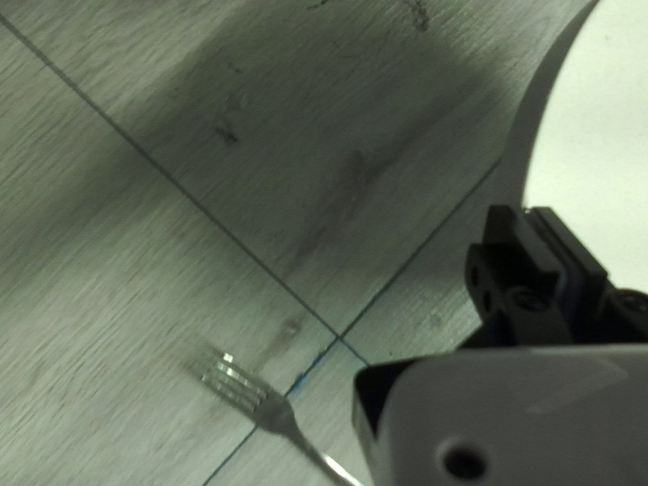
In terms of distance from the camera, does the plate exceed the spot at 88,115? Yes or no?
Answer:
No.
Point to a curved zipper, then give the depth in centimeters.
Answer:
I can't spot any curved zipper.
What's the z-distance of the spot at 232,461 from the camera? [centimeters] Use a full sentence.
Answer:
From the viewpoint of this photo, the spot at 232,461 is 28.6 centimeters away.
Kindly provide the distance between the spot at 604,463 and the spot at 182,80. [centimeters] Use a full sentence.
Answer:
The distance of the spot at 604,463 from the spot at 182,80 is about 26.1 centimeters.
